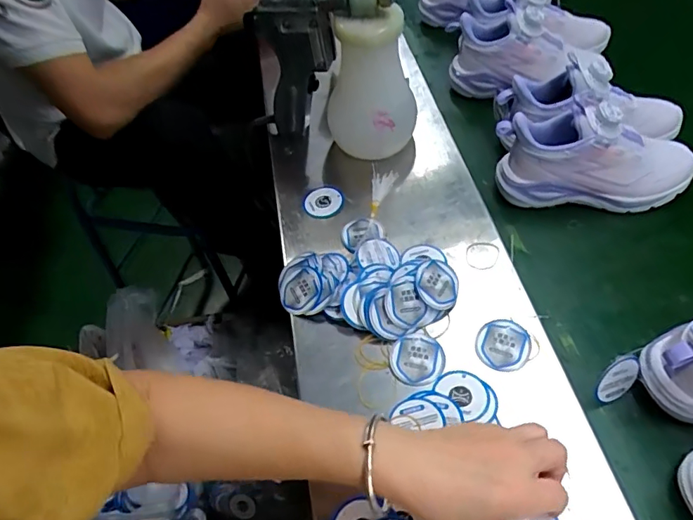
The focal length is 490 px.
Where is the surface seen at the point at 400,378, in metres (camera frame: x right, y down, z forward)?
(0.049, 0.107, 0.440)

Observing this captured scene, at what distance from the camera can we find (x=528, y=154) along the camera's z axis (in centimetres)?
52.5

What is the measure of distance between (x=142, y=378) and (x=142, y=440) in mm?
53

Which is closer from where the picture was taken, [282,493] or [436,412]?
[436,412]

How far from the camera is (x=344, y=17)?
0.488 meters

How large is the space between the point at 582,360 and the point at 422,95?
393 mm

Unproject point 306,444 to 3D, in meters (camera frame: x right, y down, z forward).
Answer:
(-0.027, 0.127, 0.334)

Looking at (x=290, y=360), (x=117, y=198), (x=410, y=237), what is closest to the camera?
(x=410, y=237)

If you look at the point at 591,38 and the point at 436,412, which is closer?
the point at 436,412

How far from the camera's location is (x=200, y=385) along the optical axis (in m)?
0.370

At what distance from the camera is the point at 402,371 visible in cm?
44.3

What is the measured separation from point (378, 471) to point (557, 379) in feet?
0.663

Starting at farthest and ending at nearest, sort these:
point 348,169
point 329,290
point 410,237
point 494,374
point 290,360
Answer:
point 290,360, point 348,169, point 410,237, point 329,290, point 494,374

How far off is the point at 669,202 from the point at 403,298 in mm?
327

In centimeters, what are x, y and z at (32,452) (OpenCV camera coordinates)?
(-16.3, 10.0, 25.3)

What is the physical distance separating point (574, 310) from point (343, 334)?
234 mm

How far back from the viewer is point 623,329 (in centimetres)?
46.9

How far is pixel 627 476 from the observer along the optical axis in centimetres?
40.2

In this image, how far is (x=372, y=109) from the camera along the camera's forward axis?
56.2cm

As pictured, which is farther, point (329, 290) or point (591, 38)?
point (591, 38)

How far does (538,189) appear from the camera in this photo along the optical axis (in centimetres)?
54.6

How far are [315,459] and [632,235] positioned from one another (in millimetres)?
428

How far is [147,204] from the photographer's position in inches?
45.84
